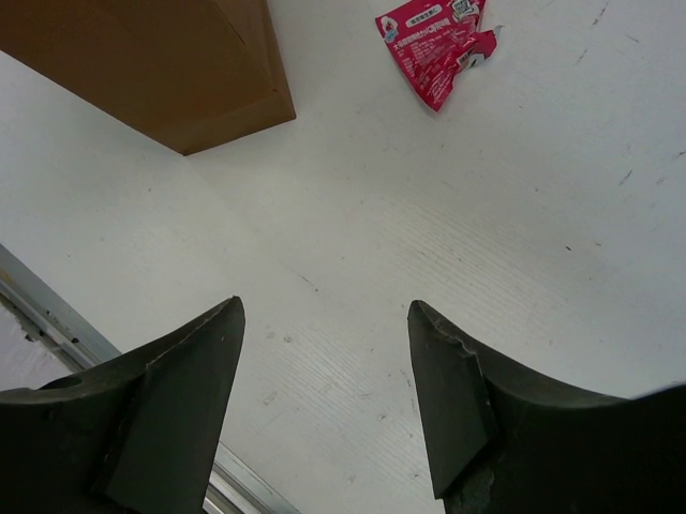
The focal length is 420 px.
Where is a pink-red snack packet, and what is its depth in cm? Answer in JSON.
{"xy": [434, 40], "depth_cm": 34.8}
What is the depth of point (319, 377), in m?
0.347
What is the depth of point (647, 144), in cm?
31.8
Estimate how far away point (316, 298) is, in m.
0.353
